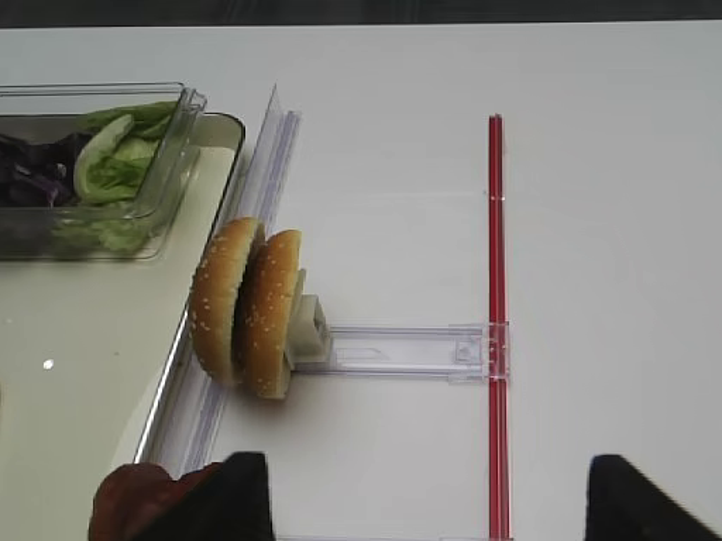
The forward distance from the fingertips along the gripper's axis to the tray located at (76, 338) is 28.6cm.
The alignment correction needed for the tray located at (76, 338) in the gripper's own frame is 21.1cm left and 9.2cm down.
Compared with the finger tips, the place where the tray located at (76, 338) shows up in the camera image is higher.
